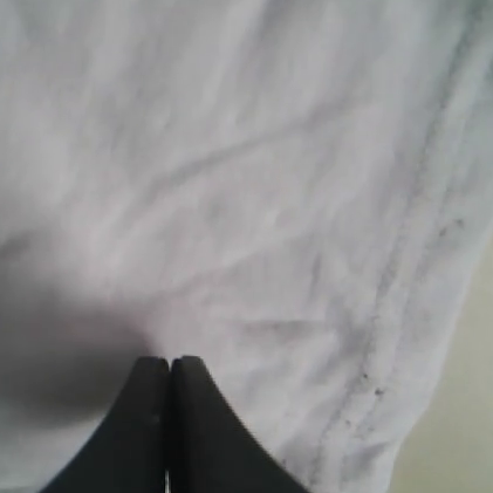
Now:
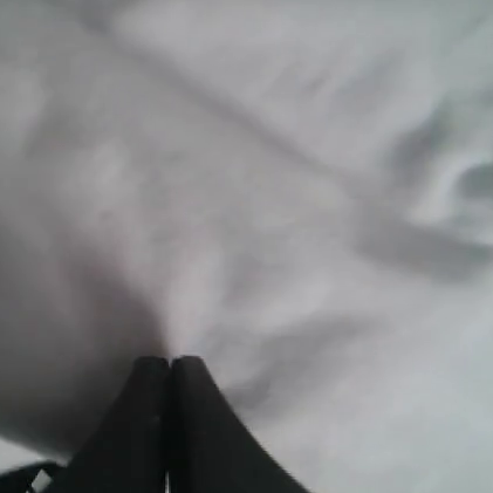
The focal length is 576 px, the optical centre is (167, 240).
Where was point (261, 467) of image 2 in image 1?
on the gripper
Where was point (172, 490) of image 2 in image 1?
on the gripper
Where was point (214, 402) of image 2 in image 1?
on the gripper
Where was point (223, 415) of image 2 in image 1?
on the gripper
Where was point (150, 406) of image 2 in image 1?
on the gripper
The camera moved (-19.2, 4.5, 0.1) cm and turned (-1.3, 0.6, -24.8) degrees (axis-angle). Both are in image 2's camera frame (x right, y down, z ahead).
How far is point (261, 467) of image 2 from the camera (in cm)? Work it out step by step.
Same point in image 1: it moves with the camera, so can't triangulate
Depth by eye ≈ 7.8 cm
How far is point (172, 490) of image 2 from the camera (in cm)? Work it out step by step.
Same point in image 1: it moves with the camera, so can't triangulate
Depth by eye ≈ 10.4 cm
